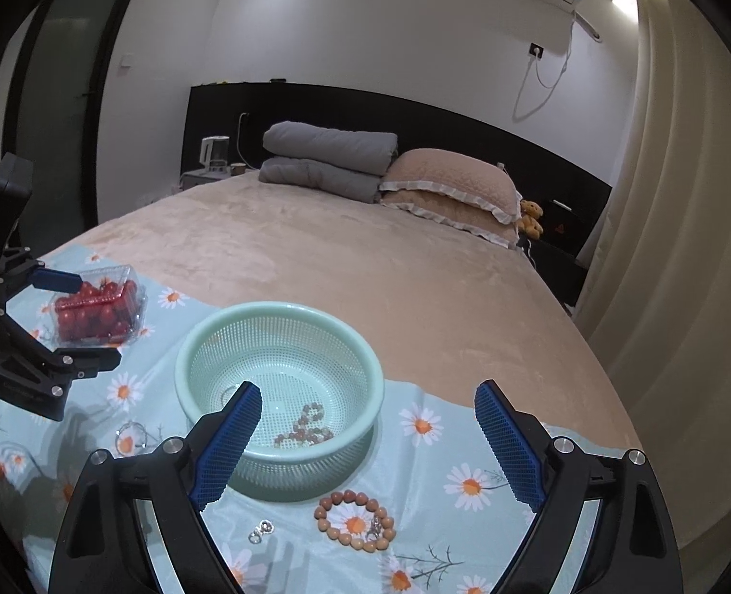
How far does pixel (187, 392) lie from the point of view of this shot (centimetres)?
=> 21.5 cm
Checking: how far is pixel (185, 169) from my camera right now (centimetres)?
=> 185.0 cm
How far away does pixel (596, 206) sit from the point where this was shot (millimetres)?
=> 1387 mm
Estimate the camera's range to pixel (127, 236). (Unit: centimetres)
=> 57.8 cm
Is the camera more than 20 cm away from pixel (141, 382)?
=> yes
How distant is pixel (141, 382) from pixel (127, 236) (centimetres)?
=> 53.4 cm
